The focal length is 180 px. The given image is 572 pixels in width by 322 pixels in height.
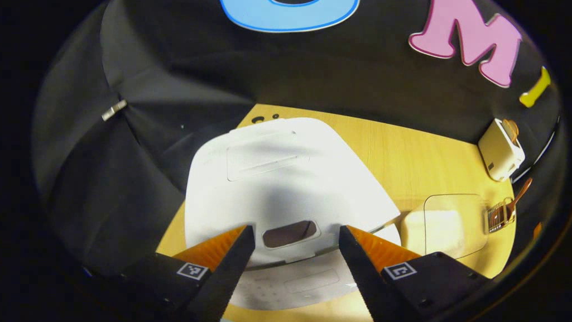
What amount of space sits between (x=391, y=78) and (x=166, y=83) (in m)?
0.697

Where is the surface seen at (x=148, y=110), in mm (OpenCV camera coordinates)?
(-509, -196, 484)

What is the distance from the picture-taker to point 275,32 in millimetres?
283

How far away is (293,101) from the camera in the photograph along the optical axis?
1.752 feet

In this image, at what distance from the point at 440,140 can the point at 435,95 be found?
23.8 centimetres

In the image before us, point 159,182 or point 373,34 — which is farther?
point 159,182

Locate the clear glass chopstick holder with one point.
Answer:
(500, 216)

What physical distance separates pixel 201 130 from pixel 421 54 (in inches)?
31.51

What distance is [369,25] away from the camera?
227mm

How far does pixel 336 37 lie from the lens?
28.2cm

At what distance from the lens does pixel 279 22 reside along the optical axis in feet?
0.853

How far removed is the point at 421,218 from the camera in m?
0.272

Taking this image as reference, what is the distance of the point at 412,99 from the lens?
37.9cm

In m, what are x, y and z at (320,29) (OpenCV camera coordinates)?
(0.068, -0.310, 0.270)

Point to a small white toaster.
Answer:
(500, 150)

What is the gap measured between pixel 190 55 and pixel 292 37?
1.001ft

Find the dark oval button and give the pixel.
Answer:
(289, 232)

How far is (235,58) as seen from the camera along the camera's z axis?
1.277 ft

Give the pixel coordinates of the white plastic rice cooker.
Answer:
(280, 184)

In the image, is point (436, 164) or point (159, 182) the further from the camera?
point (159, 182)

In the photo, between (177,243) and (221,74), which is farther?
(221,74)
